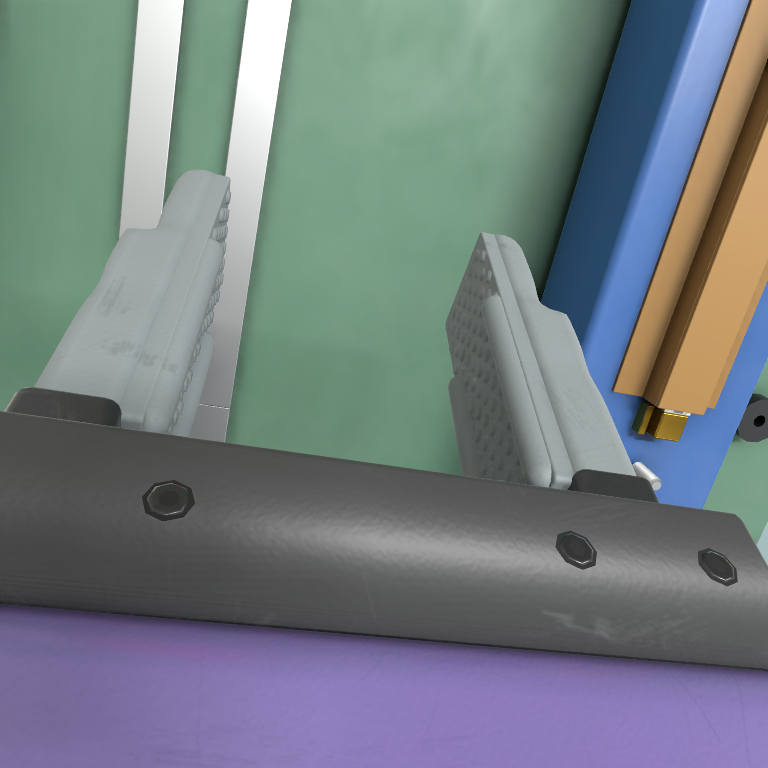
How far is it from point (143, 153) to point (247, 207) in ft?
0.149

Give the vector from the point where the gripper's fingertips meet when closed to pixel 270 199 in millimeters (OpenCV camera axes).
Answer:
(-40, -49, 119)

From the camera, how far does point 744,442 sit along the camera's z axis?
34.7 cm

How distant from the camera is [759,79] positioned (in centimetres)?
21.9

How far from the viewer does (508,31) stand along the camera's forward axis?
25.9cm

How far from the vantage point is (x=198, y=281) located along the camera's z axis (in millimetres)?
105

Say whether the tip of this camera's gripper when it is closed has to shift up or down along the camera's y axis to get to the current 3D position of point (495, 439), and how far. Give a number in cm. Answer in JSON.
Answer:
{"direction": "down", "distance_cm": 4.1}

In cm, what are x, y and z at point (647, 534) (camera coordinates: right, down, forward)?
(3.1, 1.8, 7.3)

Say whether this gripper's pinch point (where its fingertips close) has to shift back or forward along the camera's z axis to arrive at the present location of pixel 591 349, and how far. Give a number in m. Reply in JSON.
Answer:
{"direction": "forward", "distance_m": 0.098}

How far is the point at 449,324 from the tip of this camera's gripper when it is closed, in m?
0.031

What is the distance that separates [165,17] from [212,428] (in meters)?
0.172

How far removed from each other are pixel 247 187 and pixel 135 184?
45 mm

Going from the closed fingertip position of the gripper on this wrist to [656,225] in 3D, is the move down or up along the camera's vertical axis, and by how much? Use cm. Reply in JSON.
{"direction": "up", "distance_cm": 2.9}

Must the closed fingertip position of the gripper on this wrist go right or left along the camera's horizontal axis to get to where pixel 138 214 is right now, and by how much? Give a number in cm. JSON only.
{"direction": "left", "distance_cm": 9.4}

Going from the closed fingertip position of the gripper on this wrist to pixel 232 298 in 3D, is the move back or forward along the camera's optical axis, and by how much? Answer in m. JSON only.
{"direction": "forward", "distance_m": 0.128}

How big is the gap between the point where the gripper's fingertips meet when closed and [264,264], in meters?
0.138

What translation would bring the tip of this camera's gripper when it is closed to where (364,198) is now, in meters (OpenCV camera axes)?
(0.000, -0.051, 0.124)

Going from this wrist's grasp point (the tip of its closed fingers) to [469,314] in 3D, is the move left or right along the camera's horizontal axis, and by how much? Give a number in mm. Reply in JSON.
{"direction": "right", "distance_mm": 28}

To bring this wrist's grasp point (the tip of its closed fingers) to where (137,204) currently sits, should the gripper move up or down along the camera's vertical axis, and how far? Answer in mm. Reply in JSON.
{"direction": "up", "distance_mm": 44}

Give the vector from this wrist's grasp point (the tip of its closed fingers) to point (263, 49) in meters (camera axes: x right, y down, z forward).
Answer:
(-0.039, -0.101, 0.096)
